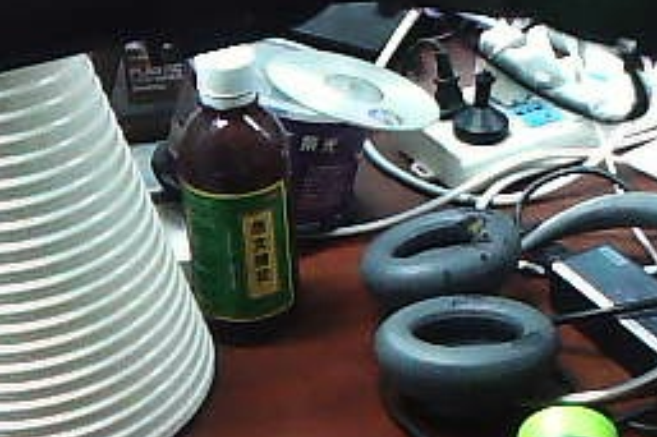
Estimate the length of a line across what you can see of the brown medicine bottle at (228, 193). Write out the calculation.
True span ≈ 5.6 cm
Edges: (182, 197), (286, 189)
Apparent span = sqrt((286 - 182)^2 + (197 - 189)^2) = 104 px
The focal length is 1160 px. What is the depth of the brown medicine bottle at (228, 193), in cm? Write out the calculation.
Depth = focal length * true span / apparent span = 1160 * 5.6 / 104 = 62.5 cm
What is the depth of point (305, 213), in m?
0.754
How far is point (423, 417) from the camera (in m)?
0.628
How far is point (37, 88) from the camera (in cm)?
52.0
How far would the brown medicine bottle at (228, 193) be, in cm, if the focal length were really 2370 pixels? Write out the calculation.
Depth = focal length * true span / apparent span = 2370 * 5.6 / 104 = 127.6 cm
